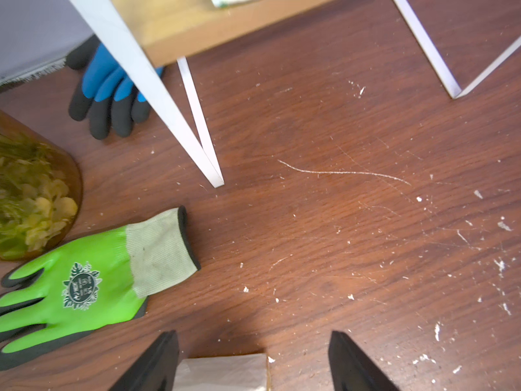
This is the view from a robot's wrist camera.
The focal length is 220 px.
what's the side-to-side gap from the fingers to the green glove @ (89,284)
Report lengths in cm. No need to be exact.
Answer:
Laterally, the green glove @ (89,284) lies away from the gripper tips by 17cm to the left.
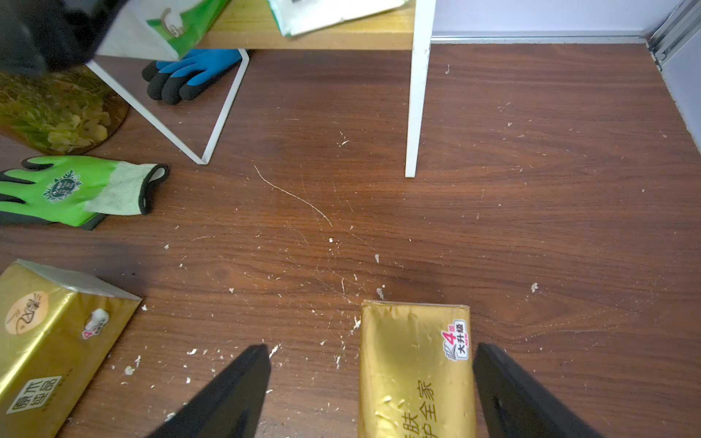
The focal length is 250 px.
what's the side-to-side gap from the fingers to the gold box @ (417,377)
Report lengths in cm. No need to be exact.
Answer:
Laterally, the gold box @ (417,377) lies away from the gripper tips by 3cm to the right.
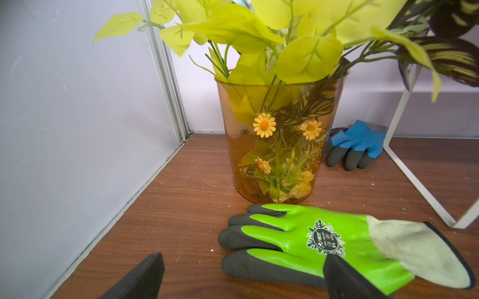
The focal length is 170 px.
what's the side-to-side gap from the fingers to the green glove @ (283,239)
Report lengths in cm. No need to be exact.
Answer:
Laterally, the green glove @ (283,239) lies away from the gripper tips by 5cm to the right.
